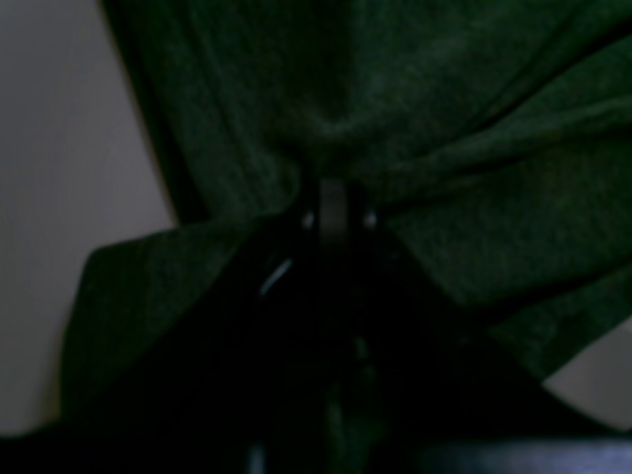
What's the camera's distance to the spot at column 52, row 74 in inches? Reply in plain English.

Estimated at 4.0 inches.

For this image, determine the depth of the spot at column 104, row 211. (in inches) Reply in plain English.

I'd say 4.1 inches.

At what distance from the camera does the spot at column 49, row 355 appear in inches? Reply in plain English.

Roughly 4.1 inches.

What's the range from the camera to the spot at column 51, row 149 in inches? Reply in plain English.

The depth is 4.0 inches.

How far back from the lens is the spot at column 12, row 37 in inches? Reply in plain English.

I'd say 4.0 inches.

What is the distance between the spot at column 37, row 23 and the spot at column 52, row 74, measured point to point in inches? Reply in plain English.

approx 0.6 inches

Tell me the distance from the camera to the spot at column 37, row 23. (in inches) Reply in plain English.

It's 4.0 inches away.

